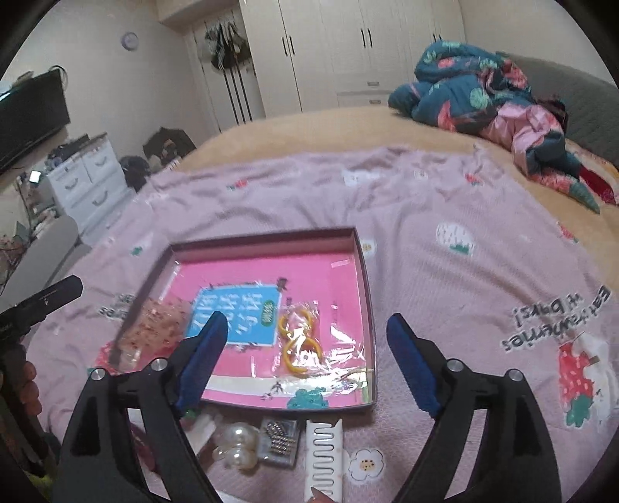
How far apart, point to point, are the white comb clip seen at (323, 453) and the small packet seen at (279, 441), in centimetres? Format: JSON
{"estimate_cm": 4.1}

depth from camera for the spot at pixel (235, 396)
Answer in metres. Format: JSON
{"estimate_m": 0.198}

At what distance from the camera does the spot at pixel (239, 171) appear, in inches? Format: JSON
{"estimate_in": 23.6}

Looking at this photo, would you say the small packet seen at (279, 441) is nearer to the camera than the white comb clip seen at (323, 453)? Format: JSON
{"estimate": false}

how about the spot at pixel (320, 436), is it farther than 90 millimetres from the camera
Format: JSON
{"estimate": true}

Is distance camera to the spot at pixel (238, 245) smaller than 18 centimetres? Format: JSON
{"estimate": false}

